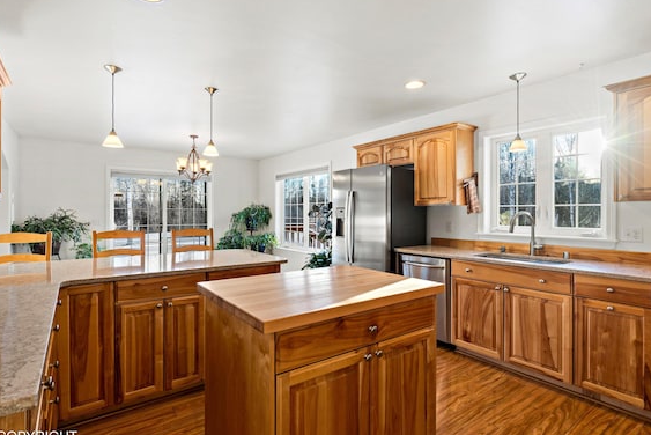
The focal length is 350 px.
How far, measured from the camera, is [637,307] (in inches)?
86.2

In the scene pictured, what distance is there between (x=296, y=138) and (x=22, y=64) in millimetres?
3358

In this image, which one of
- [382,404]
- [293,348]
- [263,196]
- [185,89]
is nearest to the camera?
[293,348]

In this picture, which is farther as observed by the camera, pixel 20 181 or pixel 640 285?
pixel 20 181

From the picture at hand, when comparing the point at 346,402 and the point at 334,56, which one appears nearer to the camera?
the point at 346,402

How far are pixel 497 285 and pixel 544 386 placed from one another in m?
0.78

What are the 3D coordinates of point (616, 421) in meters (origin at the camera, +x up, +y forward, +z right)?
(-1.26, 2.24, 1.81)

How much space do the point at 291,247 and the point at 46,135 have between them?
4241mm

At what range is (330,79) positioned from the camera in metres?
3.09

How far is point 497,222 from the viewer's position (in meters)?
3.63

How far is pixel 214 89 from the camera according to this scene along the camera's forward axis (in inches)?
129

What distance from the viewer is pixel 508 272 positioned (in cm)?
282

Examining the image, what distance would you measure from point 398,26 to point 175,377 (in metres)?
2.71

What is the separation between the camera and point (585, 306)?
7.91ft

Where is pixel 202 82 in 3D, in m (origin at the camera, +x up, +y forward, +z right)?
(1.21, 3.13, -1.10)

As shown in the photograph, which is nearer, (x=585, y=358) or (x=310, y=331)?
(x=310, y=331)

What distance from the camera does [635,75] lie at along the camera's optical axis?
8.70ft

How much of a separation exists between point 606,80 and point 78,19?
12.4 feet

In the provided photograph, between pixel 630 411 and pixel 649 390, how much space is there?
0.86 feet

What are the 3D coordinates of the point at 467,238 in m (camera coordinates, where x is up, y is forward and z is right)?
(-0.22, 3.76, 1.50)

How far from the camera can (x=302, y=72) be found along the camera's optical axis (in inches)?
116

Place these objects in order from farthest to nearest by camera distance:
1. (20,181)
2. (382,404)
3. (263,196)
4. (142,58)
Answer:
(263,196)
(20,181)
(142,58)
(382,404)

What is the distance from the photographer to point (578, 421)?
7.35 feet
